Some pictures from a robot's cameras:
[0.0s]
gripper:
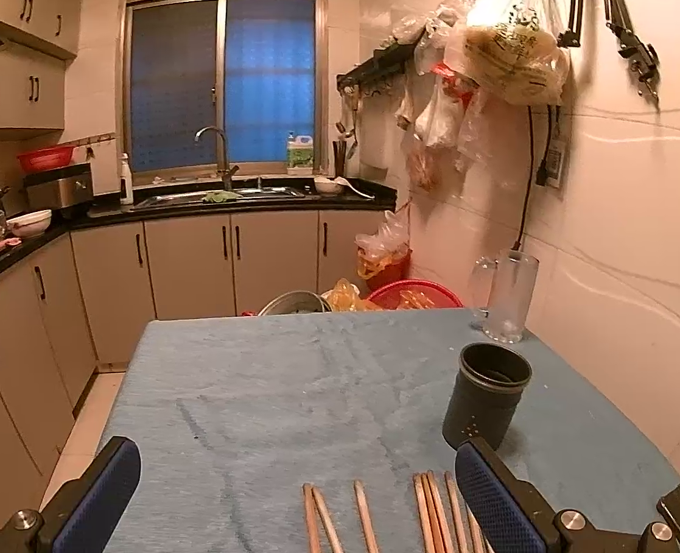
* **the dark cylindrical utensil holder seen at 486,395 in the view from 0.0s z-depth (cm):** 32.8
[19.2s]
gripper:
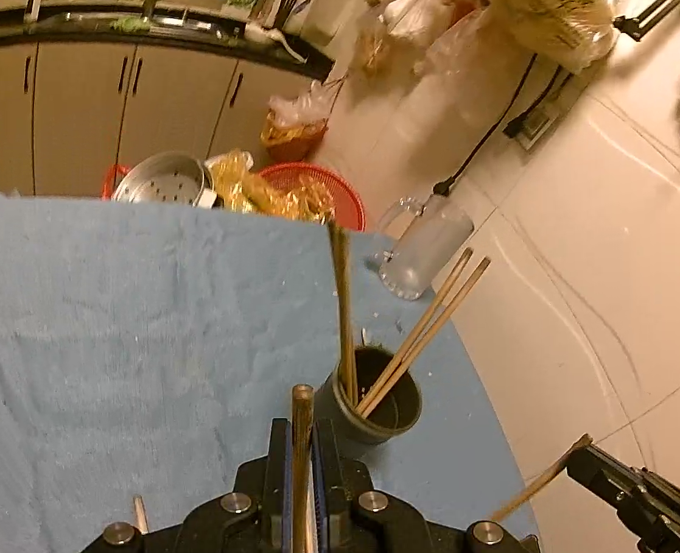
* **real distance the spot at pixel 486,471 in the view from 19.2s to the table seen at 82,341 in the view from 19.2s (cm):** 48.6
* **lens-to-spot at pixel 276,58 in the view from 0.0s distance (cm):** 187.0
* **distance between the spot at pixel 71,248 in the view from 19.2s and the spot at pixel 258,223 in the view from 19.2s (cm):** 26.2
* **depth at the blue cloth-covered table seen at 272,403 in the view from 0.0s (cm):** 41.3
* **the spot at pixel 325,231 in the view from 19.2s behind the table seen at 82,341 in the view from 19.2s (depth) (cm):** 31.3
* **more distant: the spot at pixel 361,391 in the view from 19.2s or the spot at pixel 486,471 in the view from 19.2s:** spot at pixel 486,471 in the view from 19.2s
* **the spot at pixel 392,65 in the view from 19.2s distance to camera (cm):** 95.5
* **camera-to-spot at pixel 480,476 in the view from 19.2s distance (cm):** 39.4
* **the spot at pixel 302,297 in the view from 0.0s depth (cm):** 100.5
